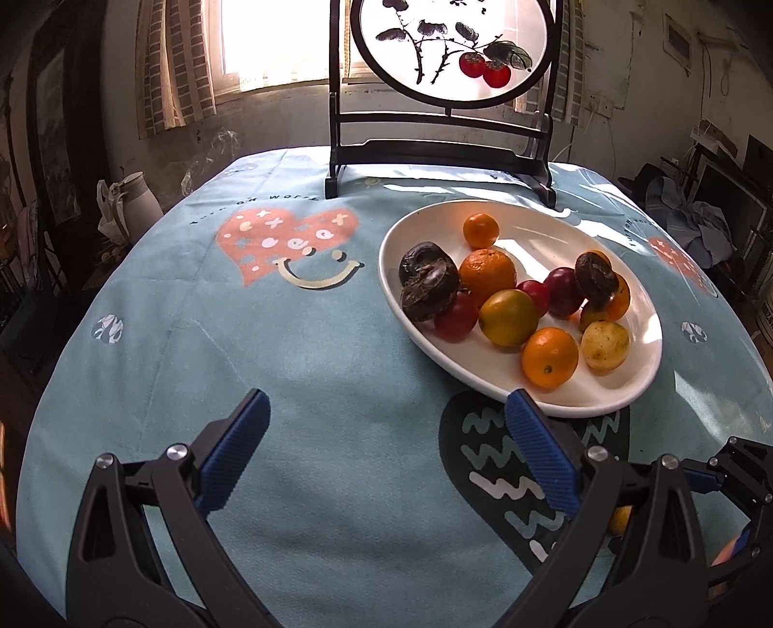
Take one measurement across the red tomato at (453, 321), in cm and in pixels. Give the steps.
Physical size ≈ 3.2 cm
Endpoints: (439, 336), (474, 301)
Apparent size = √((474 - 439)² + (336 - 301)²) = 49 px
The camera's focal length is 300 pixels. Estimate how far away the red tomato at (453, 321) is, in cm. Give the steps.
Distance from the camera = focal length × physical size / apparent size = 300 × 3.2 / 49 = 19.6 cm
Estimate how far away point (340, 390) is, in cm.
17.6
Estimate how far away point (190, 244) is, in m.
0.268
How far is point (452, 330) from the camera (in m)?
0.189
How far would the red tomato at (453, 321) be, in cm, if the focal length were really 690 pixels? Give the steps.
Distance from the camera = focal length × physical size / apparent size = 690 × 3.2 / 49 = 45.1 cm
